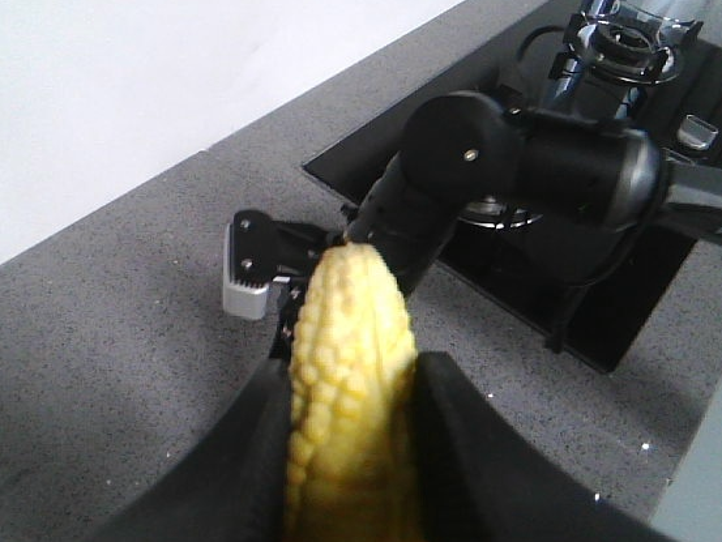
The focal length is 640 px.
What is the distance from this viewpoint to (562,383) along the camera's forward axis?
0.597m

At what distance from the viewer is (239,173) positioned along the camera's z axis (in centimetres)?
73.0

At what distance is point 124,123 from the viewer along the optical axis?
0.638 meters

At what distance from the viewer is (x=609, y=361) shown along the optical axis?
61.6cm

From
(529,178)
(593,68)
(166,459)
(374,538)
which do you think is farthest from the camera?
(593,68)

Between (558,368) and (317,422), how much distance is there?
0.532 metres

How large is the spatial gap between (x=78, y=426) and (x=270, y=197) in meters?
0.303

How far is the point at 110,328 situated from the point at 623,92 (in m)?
0.742

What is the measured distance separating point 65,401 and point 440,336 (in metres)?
0.331

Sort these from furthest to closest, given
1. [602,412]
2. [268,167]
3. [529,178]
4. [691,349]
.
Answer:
[268,167], [691,349], [602,412], [529,178]

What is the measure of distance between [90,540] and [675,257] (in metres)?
0.744

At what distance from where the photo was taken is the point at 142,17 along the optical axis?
58.4cm

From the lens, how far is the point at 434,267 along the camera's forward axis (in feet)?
2.200

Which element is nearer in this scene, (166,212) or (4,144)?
(4,144)

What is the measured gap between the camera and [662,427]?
580 mm

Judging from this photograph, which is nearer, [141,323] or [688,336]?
[141,323]

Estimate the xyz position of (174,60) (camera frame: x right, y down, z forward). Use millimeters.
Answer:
(-189, -213, 643)

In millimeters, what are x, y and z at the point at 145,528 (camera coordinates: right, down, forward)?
(-22, 26, 67)

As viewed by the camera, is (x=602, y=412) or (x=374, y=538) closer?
(x=374, y=538)

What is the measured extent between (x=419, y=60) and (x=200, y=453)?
893 millimetres

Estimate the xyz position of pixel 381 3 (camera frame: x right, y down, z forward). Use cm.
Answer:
(2.9, -36.3, 86.0)

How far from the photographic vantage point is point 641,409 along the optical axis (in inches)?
23.22

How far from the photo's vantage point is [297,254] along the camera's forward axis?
37.7 cm
